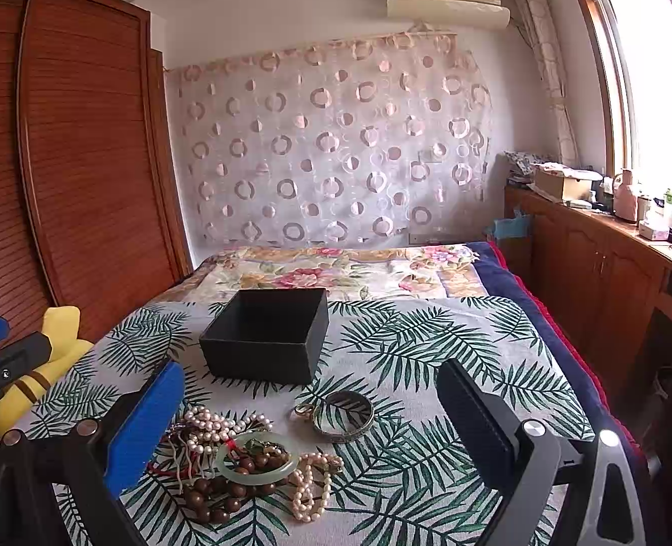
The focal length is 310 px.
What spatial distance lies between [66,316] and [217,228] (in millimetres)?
1888

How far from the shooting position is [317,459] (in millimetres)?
229

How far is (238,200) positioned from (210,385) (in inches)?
83.25

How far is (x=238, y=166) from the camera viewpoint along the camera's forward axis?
84.14 inches

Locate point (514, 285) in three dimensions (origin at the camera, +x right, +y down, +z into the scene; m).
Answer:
(0.700, 0.046, 1.070)

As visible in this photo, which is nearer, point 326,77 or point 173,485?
point 173,485

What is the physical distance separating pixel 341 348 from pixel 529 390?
0.235 meters

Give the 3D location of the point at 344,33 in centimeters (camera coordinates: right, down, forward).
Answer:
(9.9, -168.8, 171.8)

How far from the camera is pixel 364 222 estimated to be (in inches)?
87.84

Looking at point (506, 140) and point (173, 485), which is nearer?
point (173, 485)

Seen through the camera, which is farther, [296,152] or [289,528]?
[296,152]

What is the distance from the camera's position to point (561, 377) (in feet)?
0.893

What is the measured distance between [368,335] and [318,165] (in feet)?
6.215

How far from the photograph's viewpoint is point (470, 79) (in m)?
1.731

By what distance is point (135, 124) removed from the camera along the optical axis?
1049 millimetres

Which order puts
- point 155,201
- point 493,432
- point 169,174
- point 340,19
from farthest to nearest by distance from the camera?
point 169,174 > point 340,19 > point 155,201 > point 493,432

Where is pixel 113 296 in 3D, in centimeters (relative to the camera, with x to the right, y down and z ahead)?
(-85.4, 9.1, 96.9)

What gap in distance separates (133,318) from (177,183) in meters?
2.099

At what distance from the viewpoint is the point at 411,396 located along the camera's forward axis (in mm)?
297

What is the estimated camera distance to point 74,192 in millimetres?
760

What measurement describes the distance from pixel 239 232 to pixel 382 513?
2349 millimetres

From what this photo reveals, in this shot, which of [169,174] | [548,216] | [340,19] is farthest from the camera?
[169,174]

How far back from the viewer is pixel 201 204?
226.6 cm
